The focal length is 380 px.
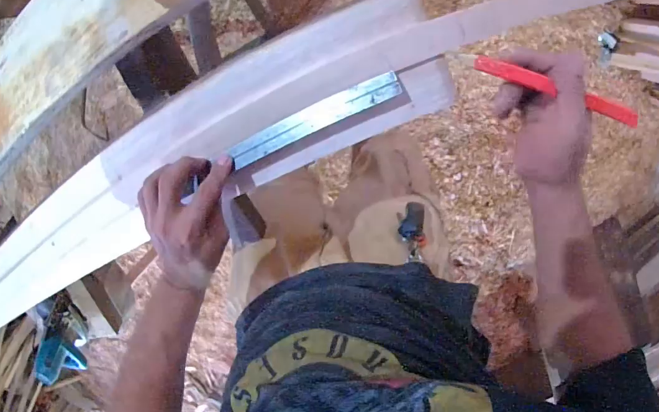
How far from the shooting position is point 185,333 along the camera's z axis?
0.38m

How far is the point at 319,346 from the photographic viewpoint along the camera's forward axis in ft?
1.00

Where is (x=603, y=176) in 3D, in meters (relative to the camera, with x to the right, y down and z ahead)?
(1.016, -0.114, 1.163)

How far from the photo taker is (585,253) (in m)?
0.29

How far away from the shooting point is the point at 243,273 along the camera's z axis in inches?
24.01

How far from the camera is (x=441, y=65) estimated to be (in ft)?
1.15

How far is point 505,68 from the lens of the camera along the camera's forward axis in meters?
0.27

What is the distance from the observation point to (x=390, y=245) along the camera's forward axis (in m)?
0.54

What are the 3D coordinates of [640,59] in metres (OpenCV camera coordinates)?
(1.041, -0.525, 0.919)

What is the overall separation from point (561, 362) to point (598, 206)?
3.933 feet

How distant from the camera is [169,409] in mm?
346

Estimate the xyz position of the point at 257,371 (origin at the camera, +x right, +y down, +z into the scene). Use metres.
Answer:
(-0.066, 0.141, 0.306)

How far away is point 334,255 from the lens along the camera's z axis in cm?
54.7

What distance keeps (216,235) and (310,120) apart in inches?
6.25
